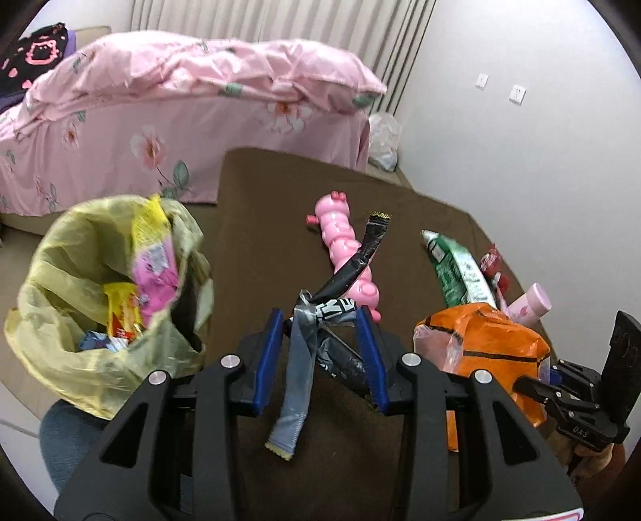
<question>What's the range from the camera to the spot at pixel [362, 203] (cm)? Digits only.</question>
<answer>34.7</answer>
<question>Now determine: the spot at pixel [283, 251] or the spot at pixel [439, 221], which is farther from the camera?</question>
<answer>spot at pixel [439, 221]</answer>
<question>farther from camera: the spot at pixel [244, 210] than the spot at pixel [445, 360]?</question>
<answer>yes</answer>
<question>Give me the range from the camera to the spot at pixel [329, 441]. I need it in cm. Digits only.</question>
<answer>12.4</answer>
